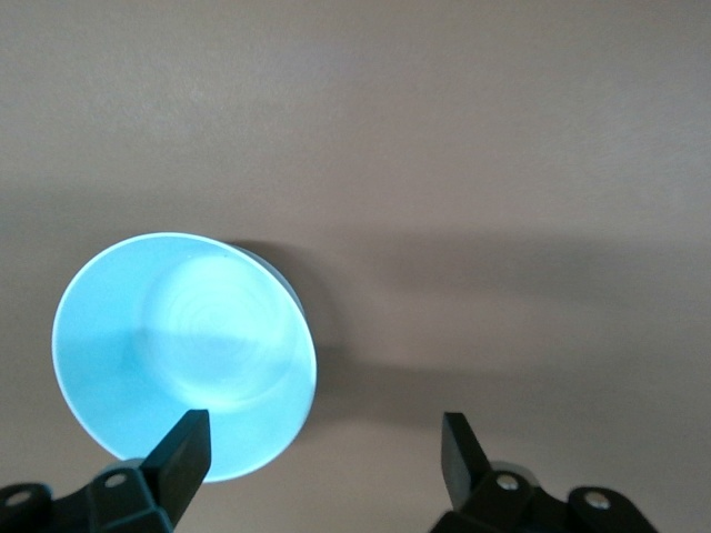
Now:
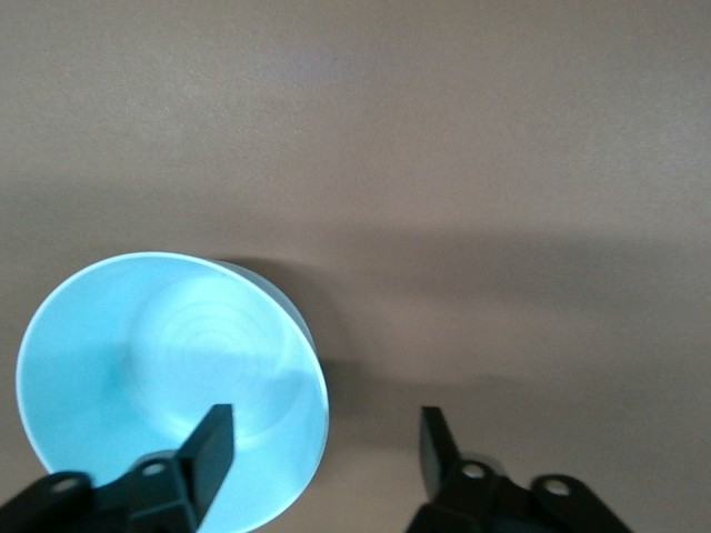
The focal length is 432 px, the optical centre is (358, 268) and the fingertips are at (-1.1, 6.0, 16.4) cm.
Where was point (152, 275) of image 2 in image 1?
[163, 256]
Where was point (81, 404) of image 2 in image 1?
[105, 372]
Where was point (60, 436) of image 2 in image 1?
[91, 398]
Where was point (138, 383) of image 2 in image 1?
[152, 353]
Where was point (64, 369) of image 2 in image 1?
[91, 340]
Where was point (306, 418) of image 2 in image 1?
[296, 386]
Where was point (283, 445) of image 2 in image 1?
[273, 409]
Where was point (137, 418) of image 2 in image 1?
[151, 382]
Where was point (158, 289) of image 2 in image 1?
[168, 268]
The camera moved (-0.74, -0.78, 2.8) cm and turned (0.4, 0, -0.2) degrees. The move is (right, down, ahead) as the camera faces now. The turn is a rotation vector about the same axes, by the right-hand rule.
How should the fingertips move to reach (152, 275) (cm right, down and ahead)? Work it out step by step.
Match in image 1: (163, 256)
Lens distortion: small
With the camera's turn undone = (163, 256) rotated by (-0.4, 0, 0.2) degrees = (163, 258)
Parallax in y = 258 - 275 = -17 px
Pixels from centre = 258 - 268 = -10 px
Depth = (focal length * move down - pixels from centre * move ahead) / parallax = (432 * (-0.78) - (-10) * 2.8) / (-17) = (-336.96 - (-28)) / (-17) = -308.96 / (-17) = 18.2 cm
Right of the camera = (x - centre x) * depth / focal length = (152 - 358) * 18.2 / 432 = -8.7 cm
Down from the camera = (y - centre y) * depth / focal length = (275 - 268) * 18.2 / 432 = 0.3 cm
From the fingertips = (right, down, depth) - fingertips = (-8.7, 0.3, 18.2) - (-1.1, 6.0, 16.4) = (-7.6, -5.7, 1.8) cm
If I closed now, would that point be between the fingertips? no
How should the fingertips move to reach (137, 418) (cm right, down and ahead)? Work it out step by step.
Match in image 1: (151, 382)
Lens distortion: small
With the camera's turn undone = (151, 382) rotated by (-0.4, 0, 0.2) degrees = (150, 385)
Parallax in y = 385 - 418 = -33 px
Pixels from centre = 385 - 268 = 117 px
Depth = (focal length * move down - pixels from centre * move ahead) / parallax = (432 * (-0.78) - 117 * 2.8) / (-33) = (-336.96 - 327.6) / (-33) = -664.56 / (-33) = 20.1 cm
Right of the camera ≈ -10.4 cm
Down from the camera ≈ 7.1 cm
From the fingertips = (right, down, depth) - fingertips = (-10.4, 7.1, 20.1) - (-1.1, 6.0, 16.4) = (-9.3, 1.1, 3.7) cm
If I closed now, would that point be between the fingertips? no
